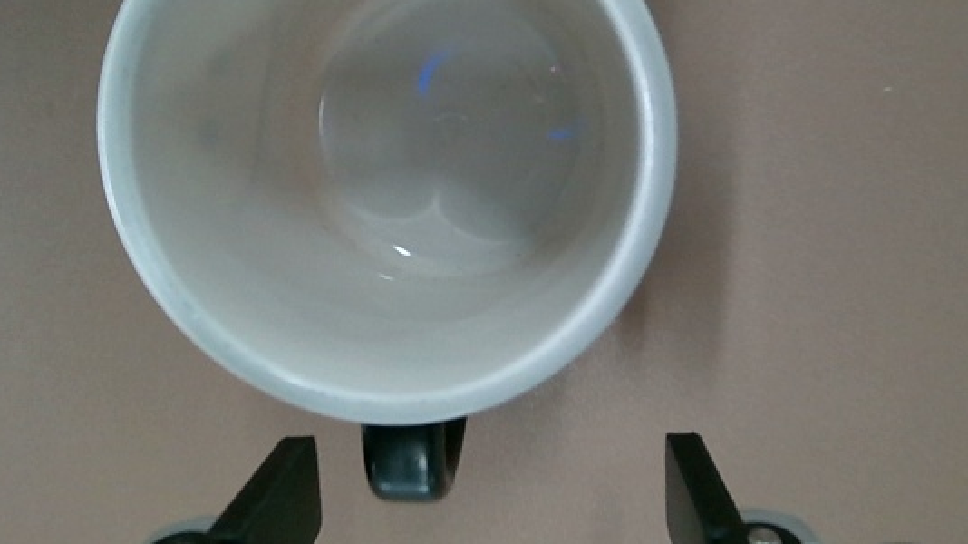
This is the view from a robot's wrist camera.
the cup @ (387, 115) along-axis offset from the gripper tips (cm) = 5
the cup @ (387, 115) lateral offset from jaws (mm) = left by 32
